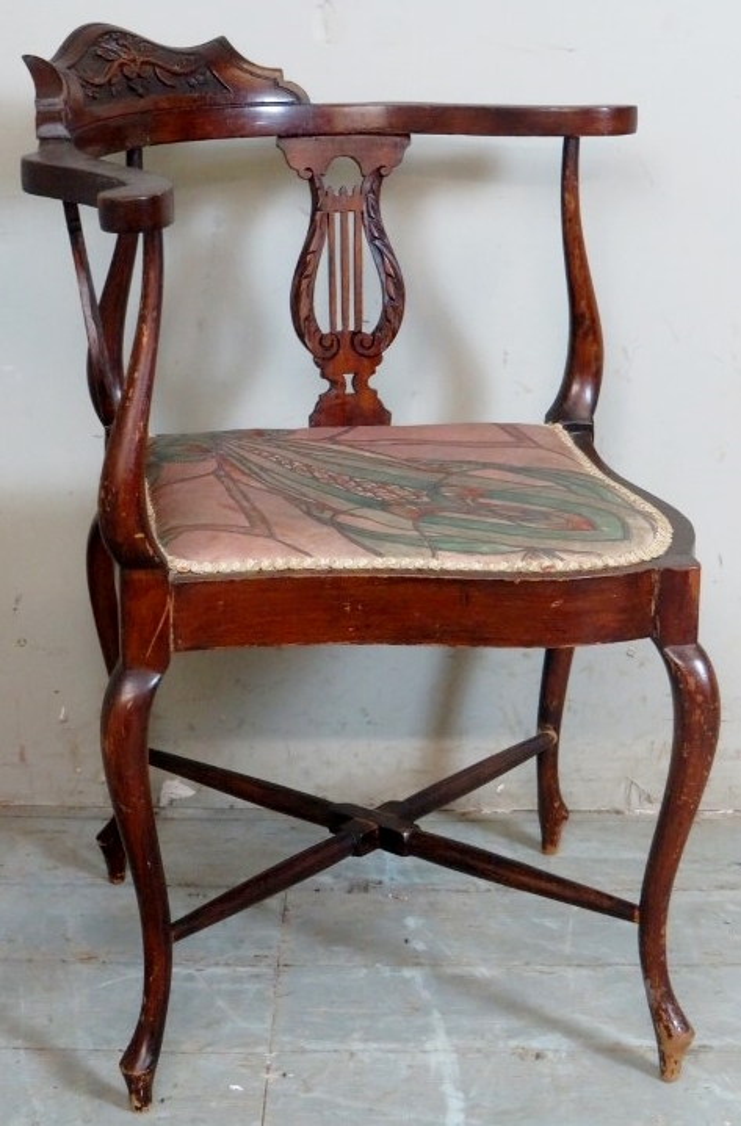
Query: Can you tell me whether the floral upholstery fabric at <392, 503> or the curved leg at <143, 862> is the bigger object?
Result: The floral upholstery fabric is physically larger.
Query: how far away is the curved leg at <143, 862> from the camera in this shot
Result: The depth is 1.91 m.
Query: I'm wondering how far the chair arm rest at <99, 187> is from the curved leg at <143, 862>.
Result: Best guess: 0.54 m.
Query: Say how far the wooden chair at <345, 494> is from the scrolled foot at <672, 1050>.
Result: Around 0.54 m, point to point.
